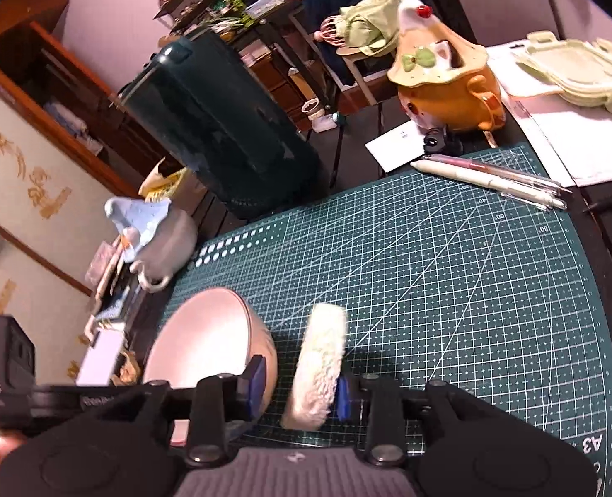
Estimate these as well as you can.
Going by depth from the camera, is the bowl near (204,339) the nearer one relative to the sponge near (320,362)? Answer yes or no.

No

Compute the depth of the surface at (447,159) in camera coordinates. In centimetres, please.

24.7 centimetres

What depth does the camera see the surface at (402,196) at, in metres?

0.268 metres

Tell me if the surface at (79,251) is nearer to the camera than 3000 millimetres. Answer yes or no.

Yes

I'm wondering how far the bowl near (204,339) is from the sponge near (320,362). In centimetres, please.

12.6 centimetres

